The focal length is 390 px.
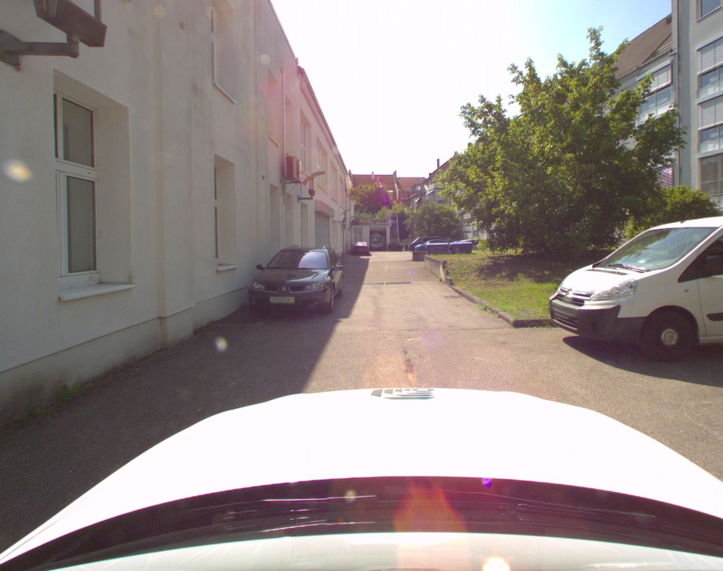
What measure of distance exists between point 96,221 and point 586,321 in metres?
6.54

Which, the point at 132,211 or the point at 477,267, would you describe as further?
the point at 477,267

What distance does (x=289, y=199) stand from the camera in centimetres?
1477

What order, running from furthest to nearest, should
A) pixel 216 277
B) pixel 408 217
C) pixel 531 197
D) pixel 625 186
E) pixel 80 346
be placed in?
pixel 408 217 > pixel 531 197 > pixel 625 186 > pixel 216 277 > pixel 80 346

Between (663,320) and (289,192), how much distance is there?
38.7 feet

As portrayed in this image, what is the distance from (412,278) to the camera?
16013 mm

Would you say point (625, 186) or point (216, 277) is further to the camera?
point (625, 186)

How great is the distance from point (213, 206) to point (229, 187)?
1.89ft

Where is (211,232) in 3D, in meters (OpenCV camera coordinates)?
(-2.84, -1.03, 7.70)

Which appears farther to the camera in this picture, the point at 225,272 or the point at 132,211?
the point at 225,272

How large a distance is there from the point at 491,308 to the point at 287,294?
4.29 meters

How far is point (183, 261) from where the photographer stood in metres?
6.44

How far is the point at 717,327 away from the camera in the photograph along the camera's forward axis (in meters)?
4.64

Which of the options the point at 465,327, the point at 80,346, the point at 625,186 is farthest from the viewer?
the point at 625,186

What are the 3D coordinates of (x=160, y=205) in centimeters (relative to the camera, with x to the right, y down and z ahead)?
(-287, -116, 582)

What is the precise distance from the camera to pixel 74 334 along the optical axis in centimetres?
442

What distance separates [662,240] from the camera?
16.7 ft

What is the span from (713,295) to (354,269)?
1757 cm

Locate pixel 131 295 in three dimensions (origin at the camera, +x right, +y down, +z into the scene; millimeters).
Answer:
(-2915, 90, 5315)

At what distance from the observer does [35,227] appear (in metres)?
3.90

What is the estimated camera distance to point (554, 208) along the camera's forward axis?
580 inches

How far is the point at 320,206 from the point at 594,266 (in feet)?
53.6

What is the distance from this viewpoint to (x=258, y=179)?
33.5 feet
